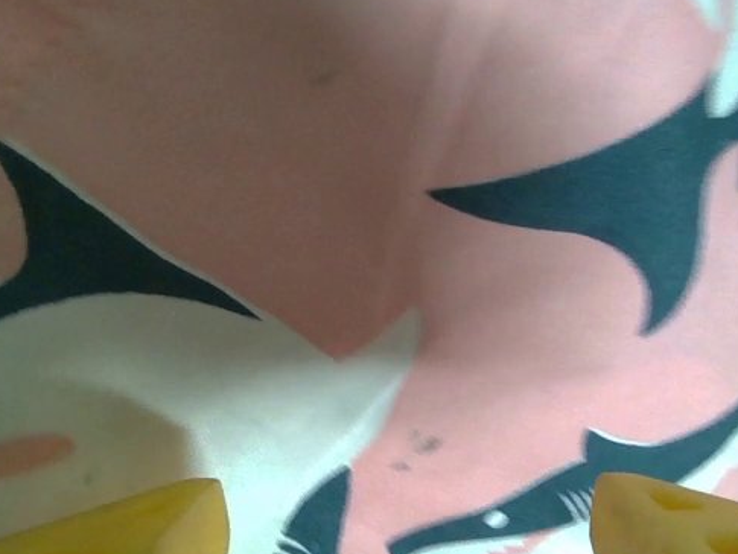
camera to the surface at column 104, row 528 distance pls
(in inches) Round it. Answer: 3
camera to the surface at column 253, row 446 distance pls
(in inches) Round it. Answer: 4
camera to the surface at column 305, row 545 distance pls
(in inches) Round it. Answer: 4
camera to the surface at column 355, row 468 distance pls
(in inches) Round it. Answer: 5
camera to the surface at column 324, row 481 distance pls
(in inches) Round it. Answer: 4
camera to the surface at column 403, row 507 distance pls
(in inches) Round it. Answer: 5
